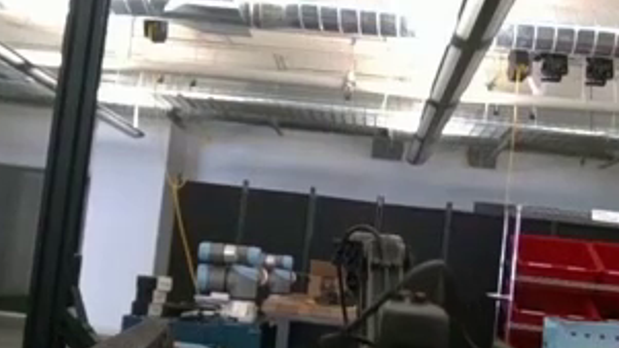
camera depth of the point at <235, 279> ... 9ft.
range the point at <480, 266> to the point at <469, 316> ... 11ft.
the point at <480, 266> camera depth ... 13ft.
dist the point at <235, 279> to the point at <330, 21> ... 6ft.
